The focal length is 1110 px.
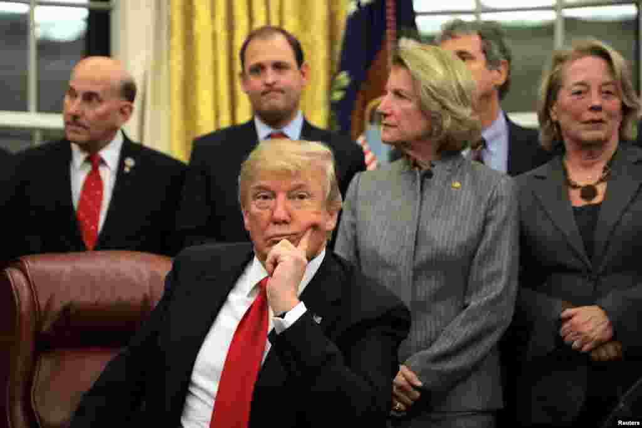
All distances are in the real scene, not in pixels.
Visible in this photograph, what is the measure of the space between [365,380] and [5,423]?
3.71ft

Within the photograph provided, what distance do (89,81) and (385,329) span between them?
2.26 m

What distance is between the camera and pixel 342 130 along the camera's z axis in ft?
17.3

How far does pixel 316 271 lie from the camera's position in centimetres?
273

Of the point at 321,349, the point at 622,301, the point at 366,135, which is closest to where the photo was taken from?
the point at 321,349

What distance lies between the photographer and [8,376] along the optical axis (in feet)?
10.1

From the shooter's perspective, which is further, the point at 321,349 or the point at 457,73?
the point at 457,73

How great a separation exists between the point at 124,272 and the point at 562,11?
11.0ft

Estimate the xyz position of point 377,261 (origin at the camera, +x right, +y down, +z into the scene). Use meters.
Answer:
(0.17, 0.14, 3.34)

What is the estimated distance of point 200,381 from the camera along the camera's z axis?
269 cm

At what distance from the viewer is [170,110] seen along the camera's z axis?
215 inches

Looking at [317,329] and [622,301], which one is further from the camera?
[622,301]

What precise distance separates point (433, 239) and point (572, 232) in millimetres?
445

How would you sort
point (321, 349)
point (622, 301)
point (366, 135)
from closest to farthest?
point (321, 349) → point (622, 301) → point (366, 135)

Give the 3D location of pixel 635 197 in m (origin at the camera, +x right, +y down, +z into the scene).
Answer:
(0.96, -0.05, 3.40)

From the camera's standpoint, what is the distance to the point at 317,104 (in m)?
5.47

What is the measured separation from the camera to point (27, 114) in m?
5.69

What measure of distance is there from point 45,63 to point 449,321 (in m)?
3.27

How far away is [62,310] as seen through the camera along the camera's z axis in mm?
3109

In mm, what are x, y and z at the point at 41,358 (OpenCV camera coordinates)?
(-778, 404, 3104)

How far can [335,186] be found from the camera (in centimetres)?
275

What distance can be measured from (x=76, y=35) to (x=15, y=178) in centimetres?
173

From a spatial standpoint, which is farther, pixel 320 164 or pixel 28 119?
pixel 28 119
